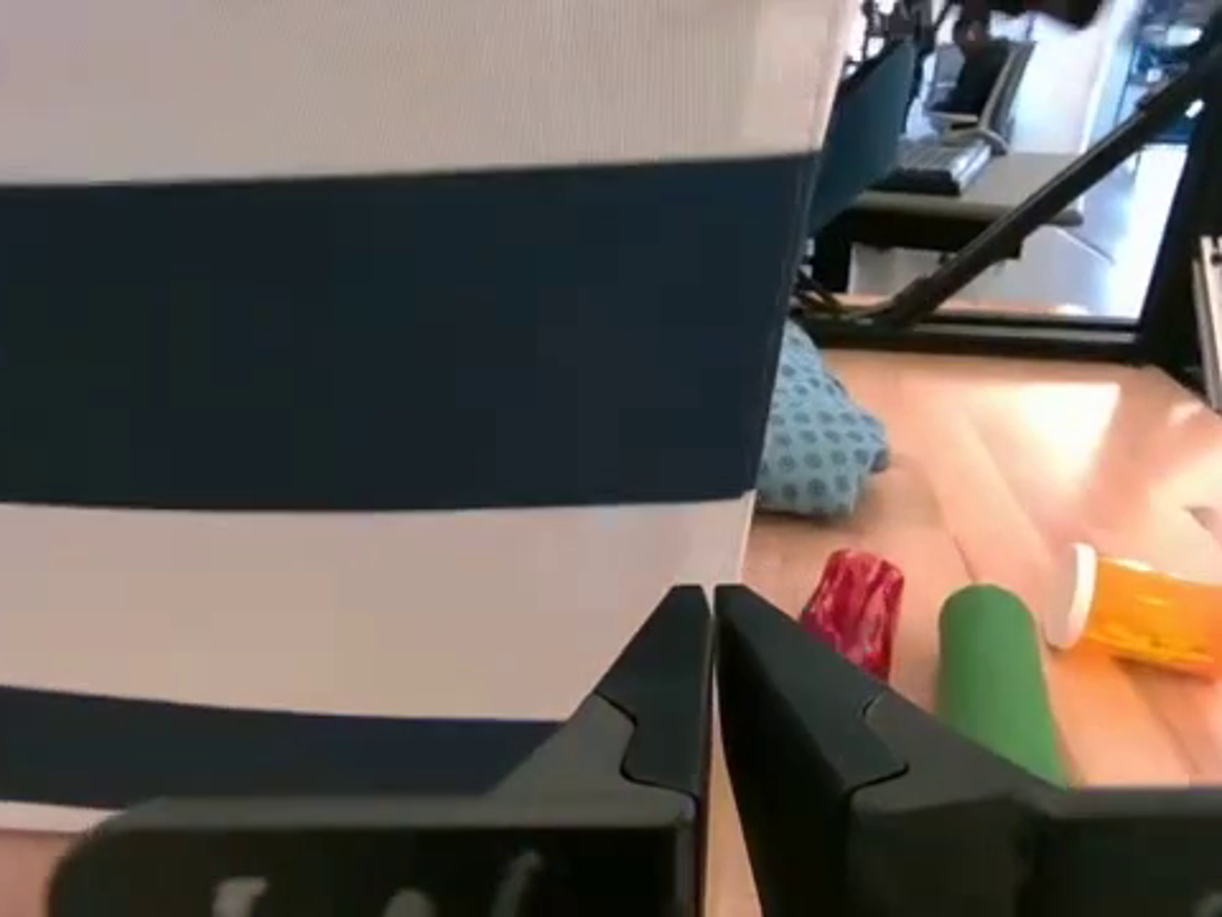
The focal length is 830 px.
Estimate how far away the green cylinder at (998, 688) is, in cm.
29.5
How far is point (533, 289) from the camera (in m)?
0.144
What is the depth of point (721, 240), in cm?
13.7
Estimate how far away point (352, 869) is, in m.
0.036
